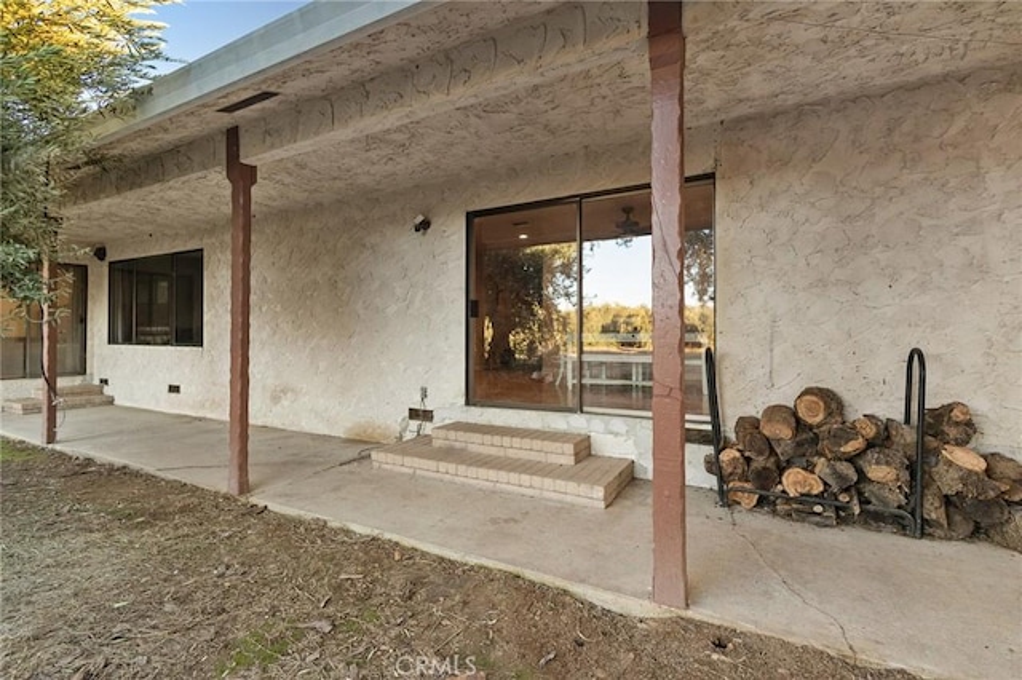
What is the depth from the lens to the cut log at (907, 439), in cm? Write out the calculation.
Edges: (886, 420), (936, 453)
Actual span parallel to the image plane ≈ 35.4 cm
Span in the image = √((936 − 886)² + (453 − 420)²) = 60 px
Focal length ≈ 470 px
Distance from the camera = focal length × actual span / span in the image = 470 × 35.4 / 60 = 277.3 cm
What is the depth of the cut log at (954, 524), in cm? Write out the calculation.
Edges: (926, 524), (975, 524)
Actual span parallel to the image plane ≈ 27.2 cm
Span in the image = 975 − 926 = 49 px
Distance from the camera = focal length × actual span / span in the image = 470 × 27.2 / 49 = 260.9 cm
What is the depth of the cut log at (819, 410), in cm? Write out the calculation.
Edges: (793, 407), (844, 407)
Actual span parallel to the image plane ≈ 32.5 cm
Span in the image = 844 − 793 = 51 px
Distance from the camera = focal length × actual span / span in the image = 470 × 32.5 / 51 = 299.5 cm
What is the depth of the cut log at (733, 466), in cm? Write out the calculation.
Edges: (733, 447), (733, 480)
Actual span parallel to the image plane ≈ 22.1 cm
Span in the image = 480 − 447 = 33 px
Distance from the camera = focal length × actual span / span in the image = 470 × 22.1 / 33 = 314.8 cm
